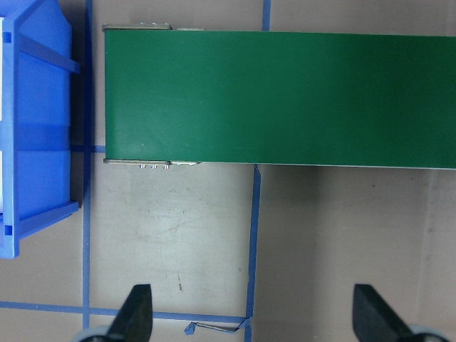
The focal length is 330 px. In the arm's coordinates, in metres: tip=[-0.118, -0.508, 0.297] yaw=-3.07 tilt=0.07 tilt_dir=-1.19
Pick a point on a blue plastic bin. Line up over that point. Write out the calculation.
Blue plastic bin: at (37, 64)
Going straight down, the gripper lands at: (245, 203)
Gap right in the picture: about -0.229 m
Gap up in the picture: about 0.174 m
Picture right, in the arm's axes = (cos(yaw), sin(yaw)) = (cos(-3.07), sin(-3.07)) = (-0.997, -0.072)
Picture up, in the arm's axes = (-sin(yaw), cos(yaw)) = (0.072, -0.997)
Move = gap right * picture right + gap up * picture up = -0.229 * (-0.997, -0.072) + 0.174 * (0.072, -0.997) = (0.241, -0.157) m
Target = tip + move = (-0.118, -0.508) + (0.241, -0.157) = (0.123, -0.665) m
Distance to move = sqrt(0.241^2 + (-0.157)^2) = 0.288 m
Lined up already (within 0.02 m)? 0.288 >= 0.02, so no
